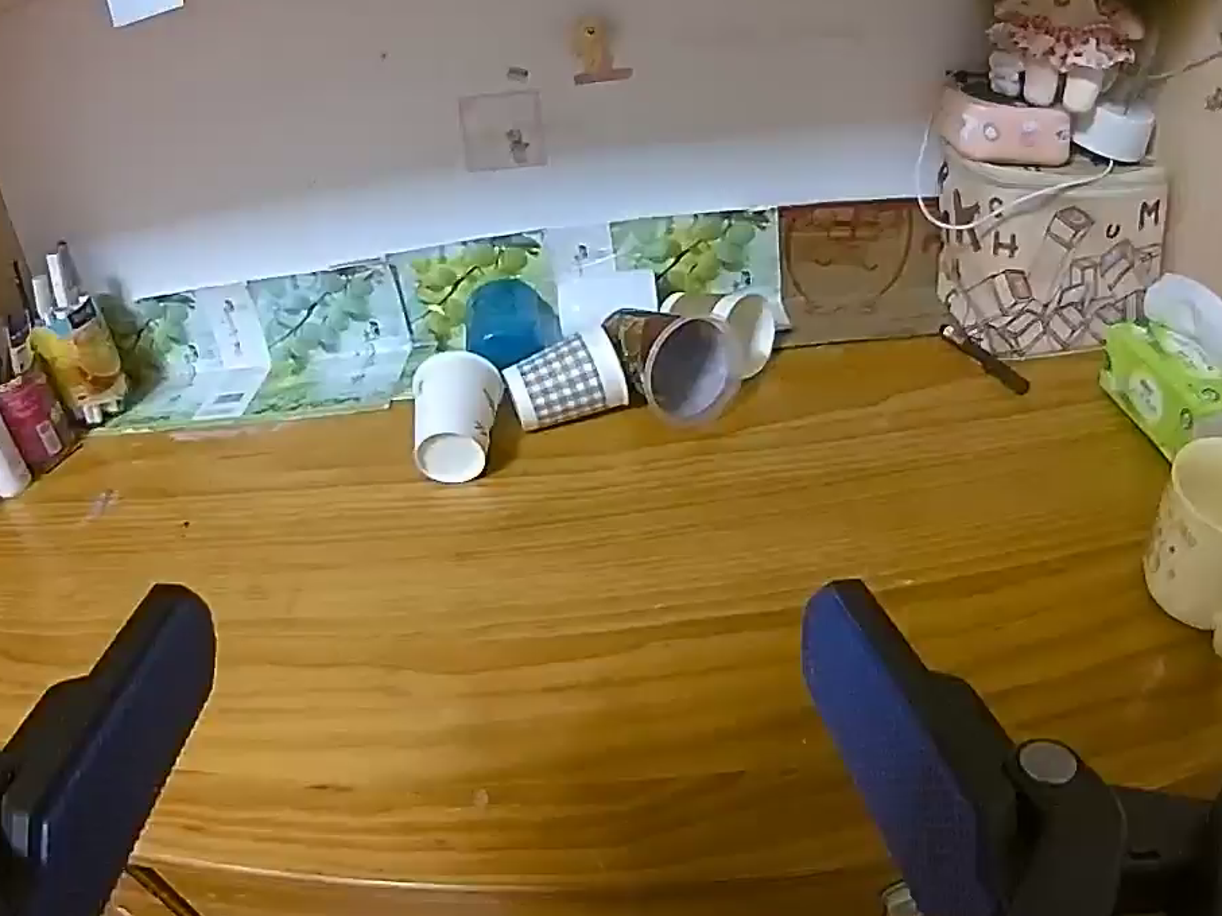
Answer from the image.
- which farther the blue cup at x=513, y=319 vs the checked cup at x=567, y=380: blue cup
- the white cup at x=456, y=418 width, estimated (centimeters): 6
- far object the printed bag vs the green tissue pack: printed bag
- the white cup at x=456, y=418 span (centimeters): 10
